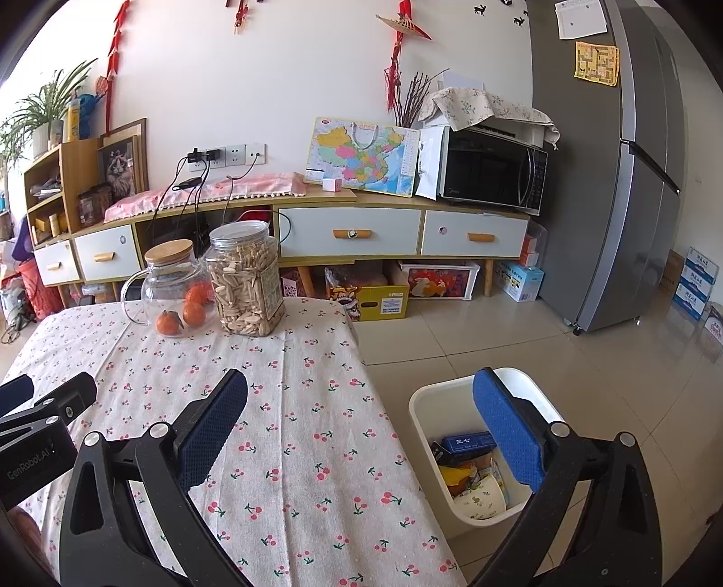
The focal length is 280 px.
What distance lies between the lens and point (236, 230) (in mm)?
347

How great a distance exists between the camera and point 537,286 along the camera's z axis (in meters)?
1.127

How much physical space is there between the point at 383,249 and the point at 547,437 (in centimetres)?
90.9

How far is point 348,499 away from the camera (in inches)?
7.71

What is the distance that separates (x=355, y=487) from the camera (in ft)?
0.679

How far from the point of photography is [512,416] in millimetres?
75

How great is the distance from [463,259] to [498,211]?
0.250 m

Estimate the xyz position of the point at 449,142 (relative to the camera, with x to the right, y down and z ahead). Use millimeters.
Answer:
(276, -479, 747)

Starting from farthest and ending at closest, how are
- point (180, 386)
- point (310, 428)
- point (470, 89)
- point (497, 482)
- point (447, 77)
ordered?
point (447, 77) > point (470, 89) > point (497, 482) > point (180, 386) > point (310, 428)

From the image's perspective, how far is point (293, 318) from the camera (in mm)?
425

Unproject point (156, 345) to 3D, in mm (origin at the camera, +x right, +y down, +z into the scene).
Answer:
(-316, 78, 339)

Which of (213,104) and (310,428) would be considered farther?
(213,104)

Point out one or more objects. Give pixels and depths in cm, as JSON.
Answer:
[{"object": "collected trash", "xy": [470, 474], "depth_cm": 40.8}, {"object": "white bin", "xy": [425, 393], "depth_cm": 37.6}]

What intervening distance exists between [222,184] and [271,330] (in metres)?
0.680

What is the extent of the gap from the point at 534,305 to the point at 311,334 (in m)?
1.142

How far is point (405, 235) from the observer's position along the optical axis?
93.7 centimetres

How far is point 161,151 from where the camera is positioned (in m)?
0.845

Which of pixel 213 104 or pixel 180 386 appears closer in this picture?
pixel 180 386
